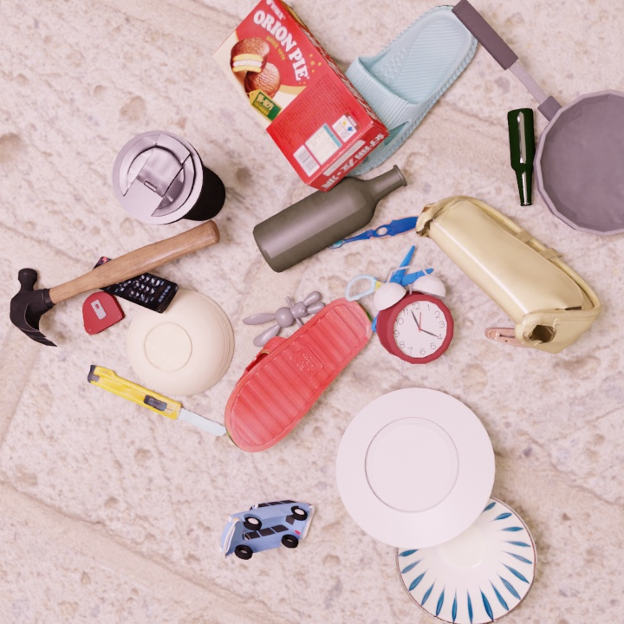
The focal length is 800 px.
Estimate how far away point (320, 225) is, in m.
1.005
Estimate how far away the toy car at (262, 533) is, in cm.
104.9
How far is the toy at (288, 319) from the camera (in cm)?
107.9
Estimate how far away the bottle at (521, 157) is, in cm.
102.4
